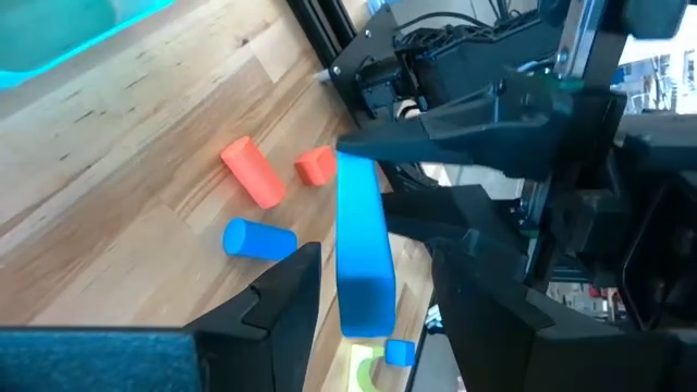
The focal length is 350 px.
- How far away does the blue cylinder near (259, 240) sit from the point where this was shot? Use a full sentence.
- From where the picture was taken, the blue cylinder near (259, 240) is about 298 mm away.
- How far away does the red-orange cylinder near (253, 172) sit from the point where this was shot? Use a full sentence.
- From where the picture was taken, the red-orange cylinder near (253, 172) is about 303 mm away.
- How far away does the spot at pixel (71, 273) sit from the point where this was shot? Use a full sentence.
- From where the picture was taken, the spot at pixel (71, 273) is about 215 mm away.
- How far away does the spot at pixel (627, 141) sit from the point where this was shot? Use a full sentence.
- From where the picture was taken, the spot at pixel (627, 141) is about 146 mm away.
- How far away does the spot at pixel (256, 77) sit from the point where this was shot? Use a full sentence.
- From where the picture was taken, the spot at pixel (256, 77) is about 344 mm away.
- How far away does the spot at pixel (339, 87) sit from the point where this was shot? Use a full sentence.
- From where the picture was taken, the spot at pixel (339, 87) is about 421 mm away.
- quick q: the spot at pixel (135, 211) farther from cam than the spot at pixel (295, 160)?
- No
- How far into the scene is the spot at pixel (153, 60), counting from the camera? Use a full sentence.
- The camera depth at the spot at pixel (153, 60) is 265 mm.
